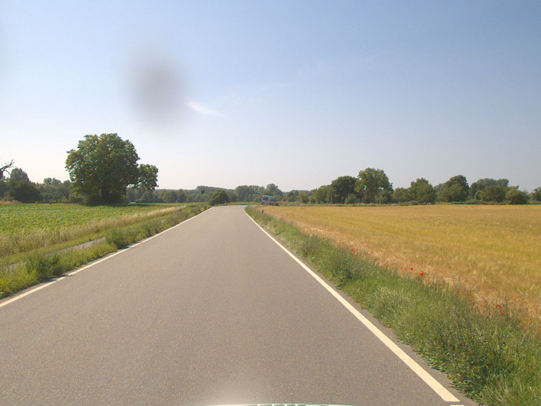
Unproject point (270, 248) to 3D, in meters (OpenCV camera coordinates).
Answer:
(0.00, 1.49, 19.01)

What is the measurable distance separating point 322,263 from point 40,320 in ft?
23.3

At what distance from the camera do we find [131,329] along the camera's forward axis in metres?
6.63

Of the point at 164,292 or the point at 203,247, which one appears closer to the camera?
the point at 164,292

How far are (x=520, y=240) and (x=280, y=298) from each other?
21072 millimetres

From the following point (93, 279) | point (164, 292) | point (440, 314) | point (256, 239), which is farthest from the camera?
point (256, 239)

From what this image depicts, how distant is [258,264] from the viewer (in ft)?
44.6

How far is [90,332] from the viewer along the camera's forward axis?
6.62m

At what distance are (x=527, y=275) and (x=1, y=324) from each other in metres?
10.5

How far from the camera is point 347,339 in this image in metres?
6.31

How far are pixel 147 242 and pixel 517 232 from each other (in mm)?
19920

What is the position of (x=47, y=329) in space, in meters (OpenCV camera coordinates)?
(-2.80, 1.51, 6.82)

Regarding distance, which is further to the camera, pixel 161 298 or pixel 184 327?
pixel 161 298

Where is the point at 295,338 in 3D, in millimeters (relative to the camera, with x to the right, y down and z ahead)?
(286, 1480, 6331)

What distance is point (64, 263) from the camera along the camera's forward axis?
1183cm

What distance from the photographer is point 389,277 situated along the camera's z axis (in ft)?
32.4

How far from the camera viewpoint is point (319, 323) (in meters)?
7.10

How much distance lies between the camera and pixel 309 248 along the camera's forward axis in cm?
1535

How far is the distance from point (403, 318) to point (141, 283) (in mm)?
5524

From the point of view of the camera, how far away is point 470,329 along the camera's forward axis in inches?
190

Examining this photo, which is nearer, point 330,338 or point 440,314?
point 440,314

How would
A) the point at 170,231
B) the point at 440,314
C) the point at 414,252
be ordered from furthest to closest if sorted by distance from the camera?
1. the point at 170,231
2. the point at 414,252
3. the point at 440,314

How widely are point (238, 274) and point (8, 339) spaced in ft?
19.2
